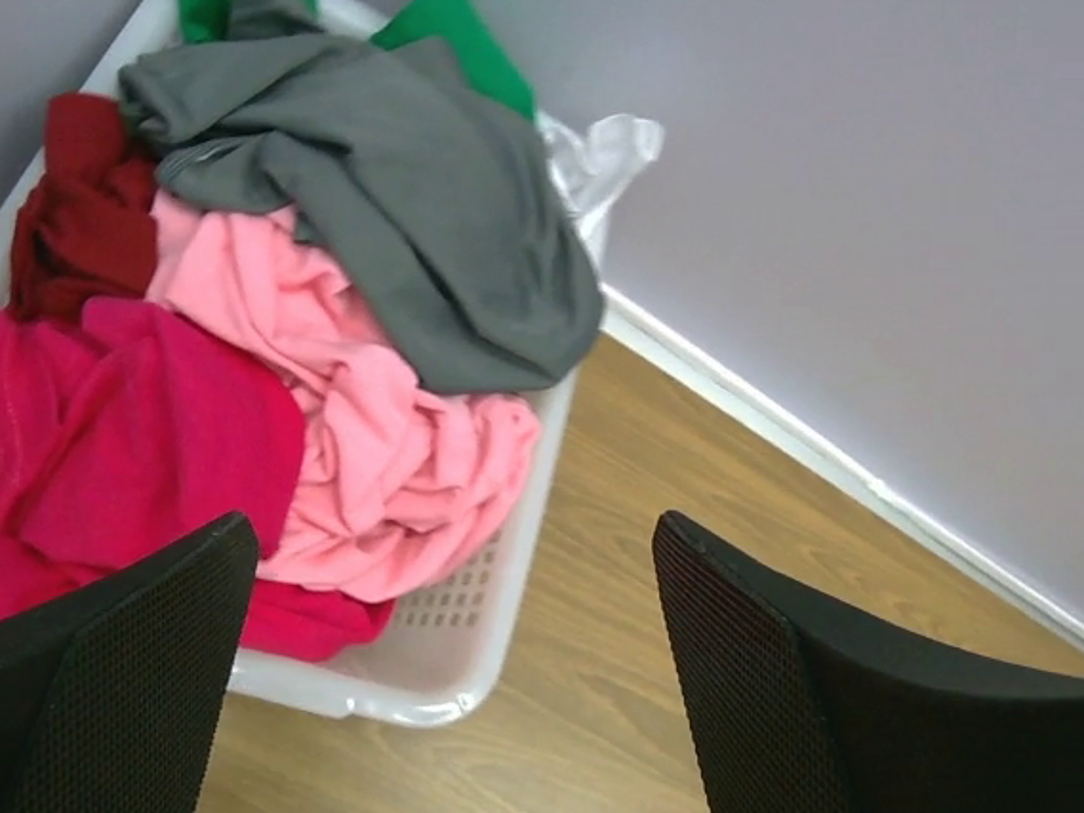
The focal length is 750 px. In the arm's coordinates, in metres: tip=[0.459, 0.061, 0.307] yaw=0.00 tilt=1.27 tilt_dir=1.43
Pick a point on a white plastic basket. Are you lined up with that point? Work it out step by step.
White plastic basket: at (435, 661)
Spot straight below the gripper: (287, 627)
Gap right in the image ≈ 0.075 m
Gap up in the image ≈ -0.009 m
Image right, in the arm's axes = (cos(yaw), sin(yaw)) = (cos(0.00), sin(0.00)) = (1.000, 0.000)
Image up, in the arm's axes = (-sin(yaw), cos(yaw)) = (0.000, 1.000)
Move = gap right · image right + gap up · image up = 0.075 · (1.000, 0.000) + (-0.009) · (0.000, 1.000) = (0.075, -0.009) m
Target = tip + move = (0.459, 0.061) + (0.075, -0.009) = (0.534, 0.052) m
Distance to move = √(0.075² + (-0.009)²) = 0.076 m
Lined up (within 0.02 m)? 0.076 ≥ 0.02, so no
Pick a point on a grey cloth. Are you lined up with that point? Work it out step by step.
Grey cloth: at (410, 172)
Spot straight below the gripper: (287, 627)
Gap right in the image ≈ 0.025 m
Gap up in the image ≈ 0.187 m
Image right, in the arm's axes = (cos(yaw), sin(yaw)) = (cos(0.00), sin(0.00)) = (1.000, 0.000)
Image up, in the arm's axes = (-sin(yaw), cos(yaw)) = (0.000, 1.000)
Move = gap right · image right + gap up · image up = 0.025 · (1.000, 0.000) + 0.187 · (0.000, 1.000) = (0.025, 0.187) m
Target = tip + move = (0.459, 0.061) + (0.025, 0.187) = (0.484, 0.248) m
Distance to move = √(0.025² + 0.187²) = 0.189 m
Lined up (within 0.02 m)? 0.189 ≥ 0.02, so no
